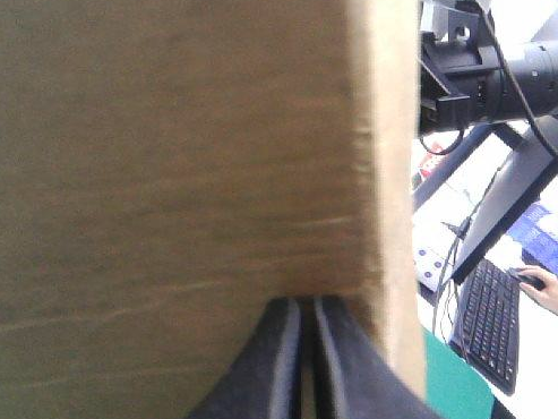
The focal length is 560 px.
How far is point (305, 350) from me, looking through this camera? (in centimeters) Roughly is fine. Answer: 11 centimeters
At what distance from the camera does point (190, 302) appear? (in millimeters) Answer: 118 millimeters
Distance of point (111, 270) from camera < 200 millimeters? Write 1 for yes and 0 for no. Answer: 1
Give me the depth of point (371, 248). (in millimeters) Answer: 111 millimeters
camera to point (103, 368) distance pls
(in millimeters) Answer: 126 millimeters
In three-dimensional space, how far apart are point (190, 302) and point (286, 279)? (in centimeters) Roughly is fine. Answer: 2 centimeters
